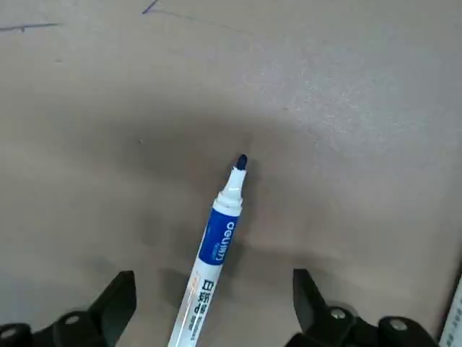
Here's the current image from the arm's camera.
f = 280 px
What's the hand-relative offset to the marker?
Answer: 0.1 in left, 0.4 in up, 0.4 in back
